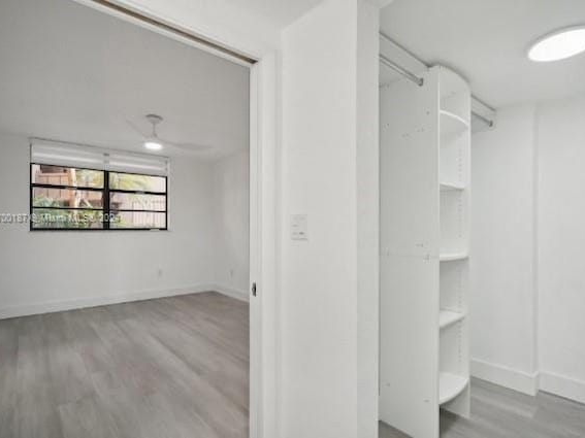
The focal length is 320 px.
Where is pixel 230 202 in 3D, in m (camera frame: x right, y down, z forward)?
(-1.09, -0.29, 5.78)

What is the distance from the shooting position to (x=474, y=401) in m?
2.29

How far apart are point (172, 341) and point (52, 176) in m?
3.07

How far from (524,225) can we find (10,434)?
378cm

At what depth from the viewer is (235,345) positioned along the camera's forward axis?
11.3 feet

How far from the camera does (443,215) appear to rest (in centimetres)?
231

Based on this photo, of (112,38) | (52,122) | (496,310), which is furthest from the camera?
(52,122)

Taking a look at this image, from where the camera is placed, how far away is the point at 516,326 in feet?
8.18

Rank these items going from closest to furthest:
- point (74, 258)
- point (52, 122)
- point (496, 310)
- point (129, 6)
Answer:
point (129, 6)
point (496, 310)
point (52, 122)
point (74, 258)

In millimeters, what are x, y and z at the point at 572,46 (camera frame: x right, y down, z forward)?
(1470, -905, 1629)

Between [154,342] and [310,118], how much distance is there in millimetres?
3121

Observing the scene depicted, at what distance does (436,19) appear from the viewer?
1506 mm

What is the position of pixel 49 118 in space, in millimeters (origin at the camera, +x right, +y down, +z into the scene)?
(-2713, -1131, 3746)

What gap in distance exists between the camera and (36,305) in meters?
4.58

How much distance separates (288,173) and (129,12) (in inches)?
35.9

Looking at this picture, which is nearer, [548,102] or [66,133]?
[548,102]

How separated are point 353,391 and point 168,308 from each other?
13.9ft

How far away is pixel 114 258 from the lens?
5.16 meters

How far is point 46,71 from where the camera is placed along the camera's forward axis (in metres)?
2.62

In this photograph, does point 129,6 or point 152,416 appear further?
point 152,416

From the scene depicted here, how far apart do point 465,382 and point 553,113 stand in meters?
2.11

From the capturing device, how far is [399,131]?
202 centimetres

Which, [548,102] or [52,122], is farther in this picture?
[52,122]
